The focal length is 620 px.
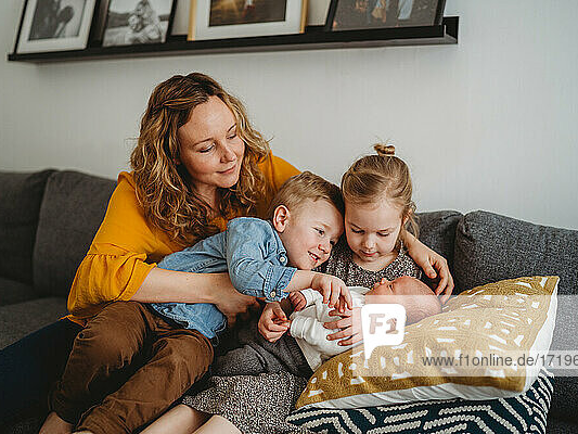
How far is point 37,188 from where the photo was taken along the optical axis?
257 centimetres

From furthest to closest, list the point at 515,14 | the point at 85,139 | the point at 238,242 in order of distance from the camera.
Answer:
the point at 85,139, the point at 515,14, the point at 238,242

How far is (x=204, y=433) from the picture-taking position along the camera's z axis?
128 centimetres

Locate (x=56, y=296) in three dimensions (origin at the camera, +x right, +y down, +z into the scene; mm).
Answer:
(-900, 309, 2408)

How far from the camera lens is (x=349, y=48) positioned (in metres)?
2.08

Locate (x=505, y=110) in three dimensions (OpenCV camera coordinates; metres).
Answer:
(0.64, -0.32, 1.84)

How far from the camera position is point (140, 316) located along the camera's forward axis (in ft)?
5.03

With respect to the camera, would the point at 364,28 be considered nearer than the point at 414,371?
No

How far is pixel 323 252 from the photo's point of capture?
1.57m

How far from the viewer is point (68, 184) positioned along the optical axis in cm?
244

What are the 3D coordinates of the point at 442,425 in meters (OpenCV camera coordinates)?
(0.29, 0.39, 1.17)

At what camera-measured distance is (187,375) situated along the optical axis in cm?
141

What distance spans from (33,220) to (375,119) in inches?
57.9

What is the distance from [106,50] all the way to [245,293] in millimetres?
1530

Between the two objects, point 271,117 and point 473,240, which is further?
point 271,117

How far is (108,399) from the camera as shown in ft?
4.29

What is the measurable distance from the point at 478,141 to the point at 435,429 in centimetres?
100

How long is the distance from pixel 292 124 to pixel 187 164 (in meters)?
0.67

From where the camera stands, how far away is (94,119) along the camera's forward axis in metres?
2.79

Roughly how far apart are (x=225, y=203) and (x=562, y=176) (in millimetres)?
972

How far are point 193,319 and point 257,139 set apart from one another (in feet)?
1.73

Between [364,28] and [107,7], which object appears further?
[107,7]

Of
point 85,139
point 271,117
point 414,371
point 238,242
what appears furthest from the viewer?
point 85,139
